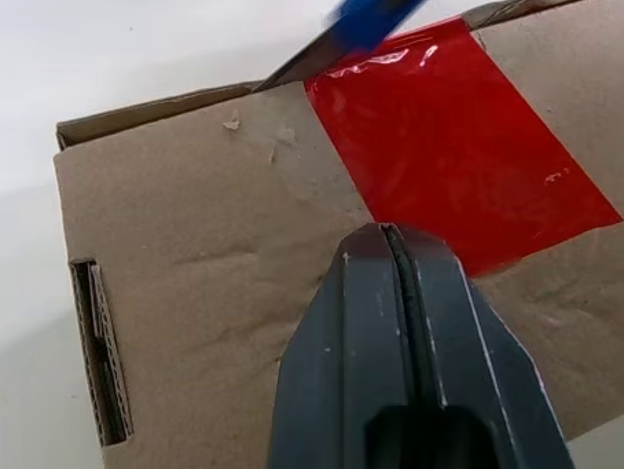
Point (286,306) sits 100 millimetres from the camera.
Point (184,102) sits 126 millimetres from the camera.
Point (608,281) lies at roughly 103 millimetres from the camera.
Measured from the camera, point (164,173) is 115 millimetres away.
